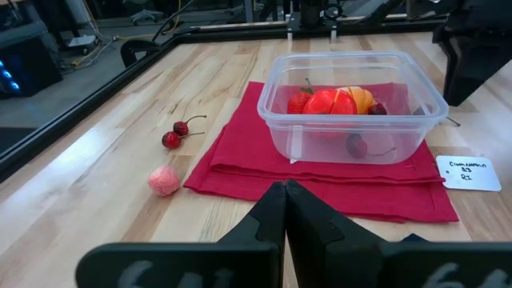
1. How far left or right of the fingertips is the white label card @ (469, 173)?
A: right: 0.201 meters B: left: 0.201 meters
A
2. Approach-axis distance from fingertips to the white label card @ (469, 173), please.
A: 0.235 meters B: 0.137 meters
B
